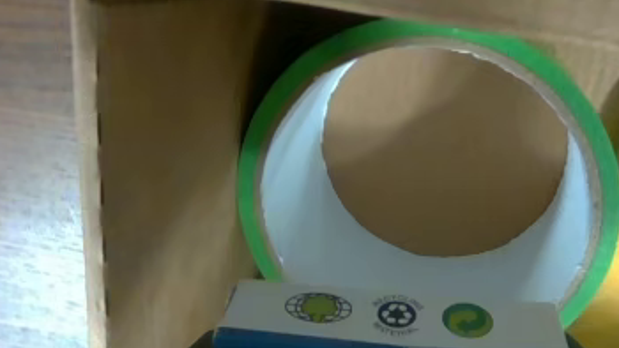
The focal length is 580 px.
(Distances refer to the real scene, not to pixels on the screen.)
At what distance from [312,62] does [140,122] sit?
41 mm

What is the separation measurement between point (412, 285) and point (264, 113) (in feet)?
0.240

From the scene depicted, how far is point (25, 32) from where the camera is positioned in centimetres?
20.8

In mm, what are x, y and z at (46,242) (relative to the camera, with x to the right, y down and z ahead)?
(-100, 26, 239)

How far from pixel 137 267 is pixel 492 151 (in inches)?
4.24

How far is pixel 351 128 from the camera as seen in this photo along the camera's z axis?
180 millimetres

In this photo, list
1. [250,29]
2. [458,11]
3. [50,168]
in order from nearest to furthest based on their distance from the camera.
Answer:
1. [458,11]
2. [250,29]
3. [50,168]

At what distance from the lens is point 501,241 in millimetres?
173

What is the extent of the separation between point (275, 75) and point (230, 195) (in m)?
0.034

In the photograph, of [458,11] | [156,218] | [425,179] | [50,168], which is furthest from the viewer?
[50,168]

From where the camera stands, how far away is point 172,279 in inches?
4.76

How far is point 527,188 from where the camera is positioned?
16.7 centimetres

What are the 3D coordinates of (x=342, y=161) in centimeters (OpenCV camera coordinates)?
(1.1, -0.4, 18.5)

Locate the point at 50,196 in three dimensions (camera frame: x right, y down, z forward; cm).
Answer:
(-9.6, 0.8, 23.0)

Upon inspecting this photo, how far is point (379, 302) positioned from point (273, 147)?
0.057m

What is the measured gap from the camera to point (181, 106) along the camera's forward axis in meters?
0.110

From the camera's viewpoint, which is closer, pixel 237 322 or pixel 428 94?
pixel 237 322

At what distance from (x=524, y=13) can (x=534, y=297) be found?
3.74 inches

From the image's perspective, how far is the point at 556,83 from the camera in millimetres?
112

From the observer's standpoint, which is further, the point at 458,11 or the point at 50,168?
the point at 50,168

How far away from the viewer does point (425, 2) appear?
6.8cm

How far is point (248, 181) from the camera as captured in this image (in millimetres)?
140

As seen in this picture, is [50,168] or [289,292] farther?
[50,168]
